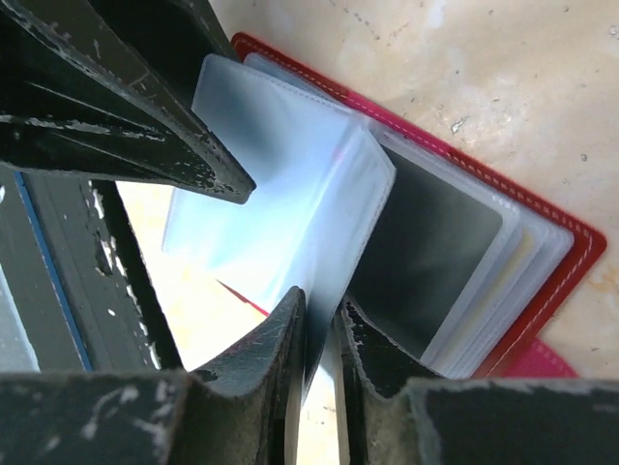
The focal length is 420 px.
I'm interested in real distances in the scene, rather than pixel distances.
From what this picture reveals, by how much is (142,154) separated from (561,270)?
0.144 meters

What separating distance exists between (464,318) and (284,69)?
0.117 meters

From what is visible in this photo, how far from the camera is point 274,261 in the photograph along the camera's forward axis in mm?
173

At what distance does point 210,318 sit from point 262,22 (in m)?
0.141

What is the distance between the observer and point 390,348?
8.9cm

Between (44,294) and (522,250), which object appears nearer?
(522,250)

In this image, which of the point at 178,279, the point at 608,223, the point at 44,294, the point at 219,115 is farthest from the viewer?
the point at 44,294

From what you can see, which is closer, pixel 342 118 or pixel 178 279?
pixel 342 118

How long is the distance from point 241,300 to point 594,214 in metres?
0.150

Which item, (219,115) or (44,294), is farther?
(44,294)

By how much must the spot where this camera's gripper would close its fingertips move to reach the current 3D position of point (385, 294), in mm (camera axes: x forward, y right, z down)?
(4, 24, 1)

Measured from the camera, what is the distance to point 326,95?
0.160m

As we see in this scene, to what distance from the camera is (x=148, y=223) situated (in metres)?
0.227

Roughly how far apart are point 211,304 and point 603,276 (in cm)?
17.0

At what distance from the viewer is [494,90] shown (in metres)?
0.134

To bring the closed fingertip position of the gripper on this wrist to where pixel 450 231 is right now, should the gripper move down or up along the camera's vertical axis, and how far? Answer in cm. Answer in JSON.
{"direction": "up", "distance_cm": 2.2}

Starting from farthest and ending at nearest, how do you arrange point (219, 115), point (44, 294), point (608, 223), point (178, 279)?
point (44, 294) > point (178, 279) > point (219, 115) > point (608, 223)

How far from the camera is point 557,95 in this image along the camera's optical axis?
12.5 centimetres

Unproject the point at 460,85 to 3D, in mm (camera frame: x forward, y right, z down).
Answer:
(138, 51, -49)

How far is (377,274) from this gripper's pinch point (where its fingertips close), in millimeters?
23

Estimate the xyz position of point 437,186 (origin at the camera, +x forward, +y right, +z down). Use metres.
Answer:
(0.137, 0.042, -0.015)

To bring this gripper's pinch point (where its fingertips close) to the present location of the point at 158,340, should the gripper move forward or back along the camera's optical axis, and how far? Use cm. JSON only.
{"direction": "forward", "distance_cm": 9.4}

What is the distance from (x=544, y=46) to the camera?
0.125m

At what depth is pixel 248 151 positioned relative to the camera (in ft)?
0.517

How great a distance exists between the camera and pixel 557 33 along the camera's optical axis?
122 mm

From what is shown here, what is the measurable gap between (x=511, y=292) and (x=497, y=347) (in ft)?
0.087

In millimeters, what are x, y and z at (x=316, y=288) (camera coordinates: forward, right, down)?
(146, 3, 19)
